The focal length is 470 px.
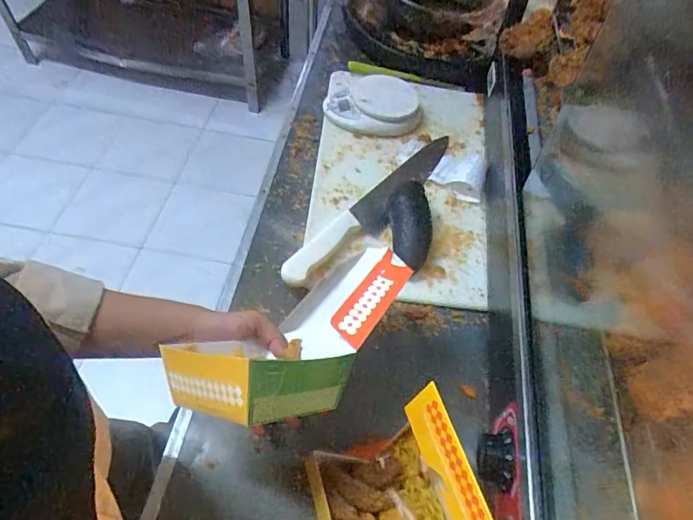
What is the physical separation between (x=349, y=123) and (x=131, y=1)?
194.7 cm

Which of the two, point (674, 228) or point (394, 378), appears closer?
point (394, 378)

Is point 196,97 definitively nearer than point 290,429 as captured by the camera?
No

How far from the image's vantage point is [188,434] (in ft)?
1.594

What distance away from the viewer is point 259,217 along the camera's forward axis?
66.3 centimetres

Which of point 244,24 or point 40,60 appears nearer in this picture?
point 244,24

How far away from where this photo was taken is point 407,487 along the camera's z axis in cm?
43.3

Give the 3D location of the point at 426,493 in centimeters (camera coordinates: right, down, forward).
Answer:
(7.3, 21.3, 42.9)

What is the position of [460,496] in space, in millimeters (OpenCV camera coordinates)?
(83, 172, 341)

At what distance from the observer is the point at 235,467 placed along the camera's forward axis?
0.464 meters

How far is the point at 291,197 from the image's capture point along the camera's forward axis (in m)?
0.669

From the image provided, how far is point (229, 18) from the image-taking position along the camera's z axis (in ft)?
6.171

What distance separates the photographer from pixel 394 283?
433 mm

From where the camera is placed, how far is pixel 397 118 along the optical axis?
2.406 ft

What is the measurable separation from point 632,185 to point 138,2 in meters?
2.224

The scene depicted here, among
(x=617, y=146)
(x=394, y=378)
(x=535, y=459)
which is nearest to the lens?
(x=535, y=459)

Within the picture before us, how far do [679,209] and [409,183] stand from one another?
412 millimetres

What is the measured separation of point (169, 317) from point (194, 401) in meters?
0.113

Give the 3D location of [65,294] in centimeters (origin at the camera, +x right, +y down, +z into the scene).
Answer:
(-23.2, 2.8, 40.4)

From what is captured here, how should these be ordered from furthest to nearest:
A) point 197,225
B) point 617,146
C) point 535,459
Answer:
1. point 197,225
2. point 617,146
3. point 535,459

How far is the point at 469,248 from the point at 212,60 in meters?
1.689

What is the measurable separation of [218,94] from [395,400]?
5.769 feet

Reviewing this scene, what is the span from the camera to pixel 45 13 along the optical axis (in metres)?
2.169
